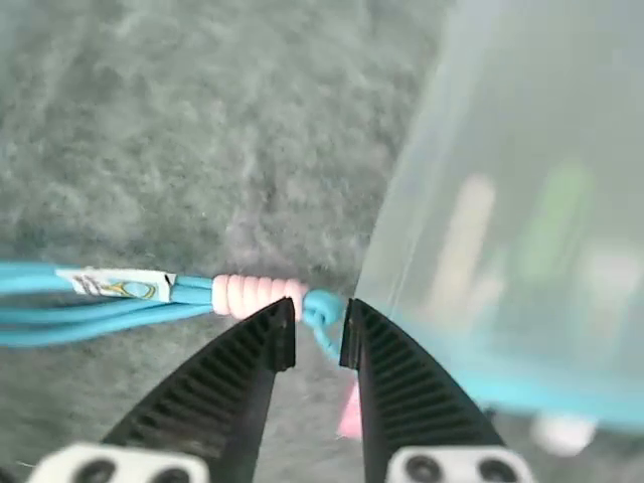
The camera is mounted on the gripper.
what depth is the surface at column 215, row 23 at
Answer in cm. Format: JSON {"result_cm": 13.6}
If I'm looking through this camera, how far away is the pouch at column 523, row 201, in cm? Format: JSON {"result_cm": 15.5}
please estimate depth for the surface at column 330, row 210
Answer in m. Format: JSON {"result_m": 0.156}
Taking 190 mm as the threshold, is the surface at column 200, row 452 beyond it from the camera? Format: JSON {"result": false}
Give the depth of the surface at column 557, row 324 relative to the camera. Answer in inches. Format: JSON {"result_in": 6.7}
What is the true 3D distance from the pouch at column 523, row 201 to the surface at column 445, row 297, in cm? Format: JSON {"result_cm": 4.3}
